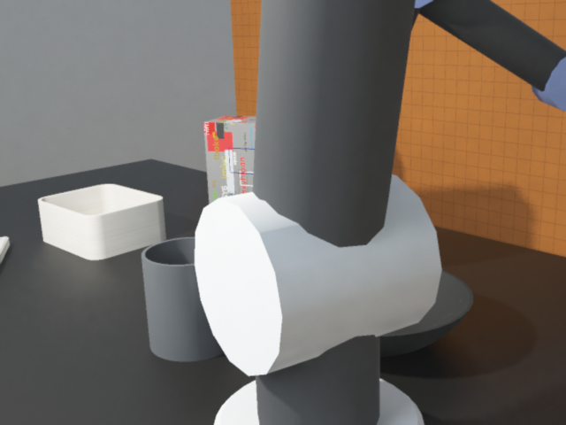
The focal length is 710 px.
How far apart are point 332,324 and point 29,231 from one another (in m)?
0.737

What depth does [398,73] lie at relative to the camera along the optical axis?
0.363m

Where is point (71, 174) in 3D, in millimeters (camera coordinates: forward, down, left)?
(1374, -73, 410)

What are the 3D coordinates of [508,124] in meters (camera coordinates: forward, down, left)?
(1.124, -0.139, -0.356)

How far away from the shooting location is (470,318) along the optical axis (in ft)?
2.227

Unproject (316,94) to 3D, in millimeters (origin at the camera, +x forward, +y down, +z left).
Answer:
(351, -58, -16)

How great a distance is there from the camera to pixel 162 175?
133.6 centimetres

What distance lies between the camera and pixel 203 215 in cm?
42.5

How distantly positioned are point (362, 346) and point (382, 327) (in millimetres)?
17

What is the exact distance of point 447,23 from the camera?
0.710 metres

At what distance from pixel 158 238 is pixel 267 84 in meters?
0.602

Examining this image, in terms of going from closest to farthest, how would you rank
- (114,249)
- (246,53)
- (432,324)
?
(432,324)
(114,249)
(246,53)

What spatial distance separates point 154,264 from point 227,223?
21.7 centimetres

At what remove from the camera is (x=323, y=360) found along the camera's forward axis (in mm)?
409

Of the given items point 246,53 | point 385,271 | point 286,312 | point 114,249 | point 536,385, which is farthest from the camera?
point 246,53

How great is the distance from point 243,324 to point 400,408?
0.134 meters

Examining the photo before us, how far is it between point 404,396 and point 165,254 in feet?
0.901

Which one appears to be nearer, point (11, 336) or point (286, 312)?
point (286, 312)

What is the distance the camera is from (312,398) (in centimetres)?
41.6

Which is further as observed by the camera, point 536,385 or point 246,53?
point 246,53

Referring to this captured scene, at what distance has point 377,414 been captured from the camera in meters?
0.449

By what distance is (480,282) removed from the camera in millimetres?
764
